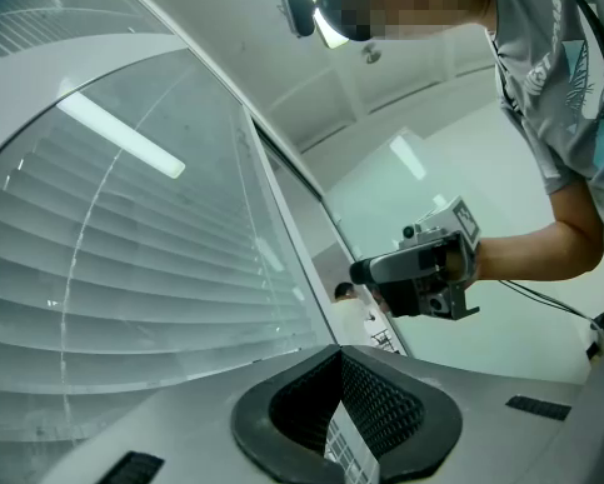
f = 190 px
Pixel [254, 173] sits 46.5 centimeters from the camera.
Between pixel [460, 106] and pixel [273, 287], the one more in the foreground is pixel [273, 287].
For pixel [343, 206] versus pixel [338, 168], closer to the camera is pixel [343, 206].
